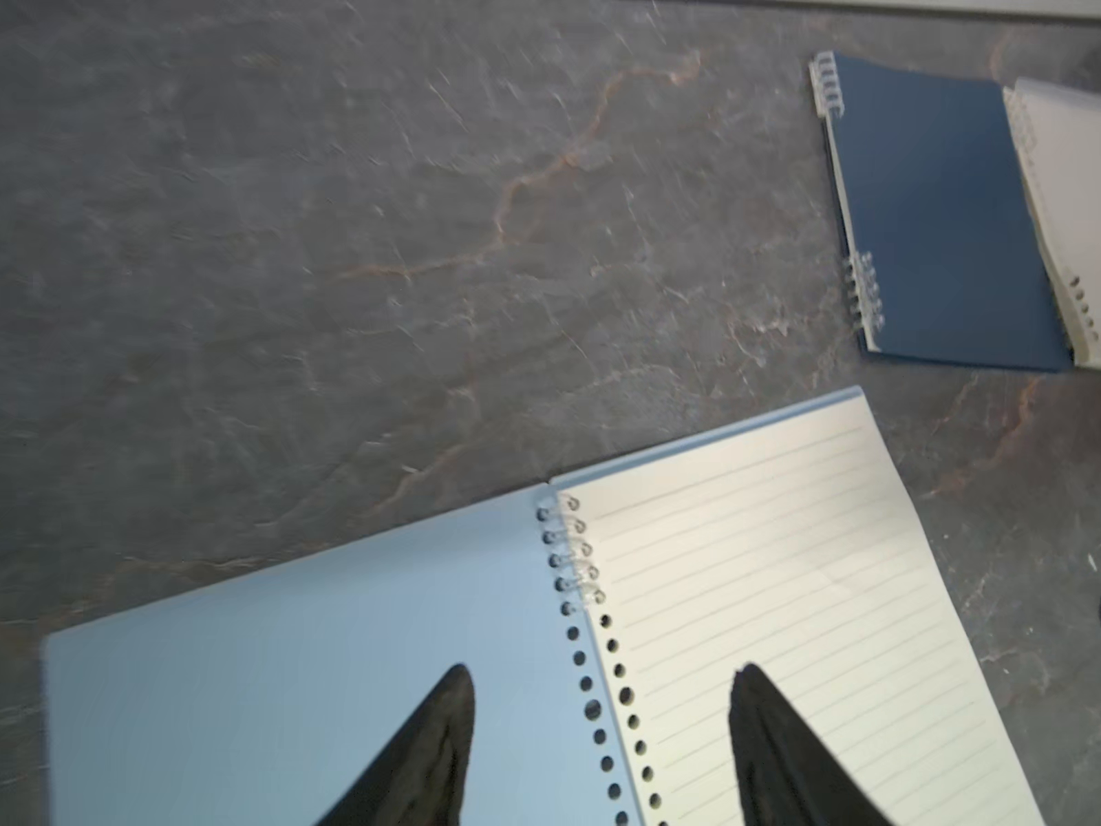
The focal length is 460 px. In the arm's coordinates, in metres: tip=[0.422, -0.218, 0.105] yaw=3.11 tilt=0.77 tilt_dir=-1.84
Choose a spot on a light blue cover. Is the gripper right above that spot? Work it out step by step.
Light blue cover: pixel (228, 698)
Where the gripper would land: (549, 616)
Gap right in the picture ≈ -0.114 m
Gap up in the picture ≈ -0.023 m
Picture right, in the arm's axes = (cos(yaw), sin(yaw)) = (cos(3.11), sin(3.11)) = (-1.000, 0.032)
Picture up, in the arm's axes = (-sin(yaw), cos(yaw)) = (-0.032, -1.000)
Move = gap right * picture right + gap up * picture up = -0.114 * (-1.000, 0.032) + (-0.023) * (-0.032, -1.000) = (0.115, 0.019) m
New position = tip + move = (0.422, -0.218) + (0.115, 0.019) = (0.537, -0.199) m
Length of the move = sqrt(0.115^2 + 0.019^2) = 0.117 m
Lined up (within 0.02 m)? 0.117 >= 0.02, so no
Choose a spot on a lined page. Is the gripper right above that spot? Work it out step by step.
Lined page: pixel (764, 557)
Where the gripper would land: (549, 616)
Gap right in the picture ≈ 0.103 m
Gap up in the picture ≈ 0.022 m
Picture right, in the arm's axes = (cos(yaw), sin(yaw)) = (cos(3.11), sin(3.11)) = (-1.000, 0.032)
Picture up, in the arm's axes = (-sin(yaw), cos(yaw)) = (-0.032, -1.000)
Move = gap right * picture right + gap up * picture up = 0.103 * (-1.000, 0.032) + 0.022 * (-0.032, -1.000) = (-0.104, -0.019) m
New position = tip + move = (0.422, -0.218) + (-0.104, -0.019) = (0.318, -0.237) m
Length of the move = sqrt((-0.104)^2 + (-0.019)^2) = 0.106 m
Lined up (within 0.02 m)? 0.106 >= 0.02, so no
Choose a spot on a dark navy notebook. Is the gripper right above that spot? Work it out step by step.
Dark navy notebook: pixel (938, 236)
Where the gripper would land: (549, 616)
Gap right in the picture ≈ 0.245 m
Gap up in the picture ≈ 0.210 m
Picture right, in the arm's axes = (cos(yaw), sin(yaw)) = (cos(3.11), sin(3.11)) = (-1.000, 0.032)
Picture up, in the arm's axes = (-sin(yaw), cos(yaw)) = (-0.032, -1.000)
Move = gap right * picture right + gap up * picture up = 0.245 * (-1.000, 0.032) + 0.210 * (-0.032, -1.000) = (-0.252, -0.202) m
New position = tip + move = (0.422, -0.218) + (-0.252, -0.202) = (0.170, -0.420) m
Length of the move = sqrt((-0.252)^2 + (-0.202)^2) = 0.323 m
Lined up (within 0.02 m)? 0.323 >= 0.02, so no
